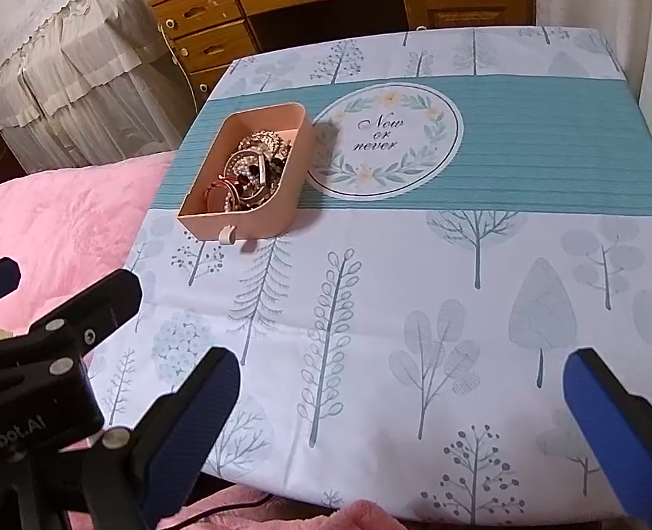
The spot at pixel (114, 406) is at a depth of 0.42 meters.
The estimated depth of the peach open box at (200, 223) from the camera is 0.45 meters.
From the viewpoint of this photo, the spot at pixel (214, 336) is 0.42 meters away.
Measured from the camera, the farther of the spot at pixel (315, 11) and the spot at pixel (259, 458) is the spot at pixel (315, 11).
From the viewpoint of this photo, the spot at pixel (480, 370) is 0.31 meters away.
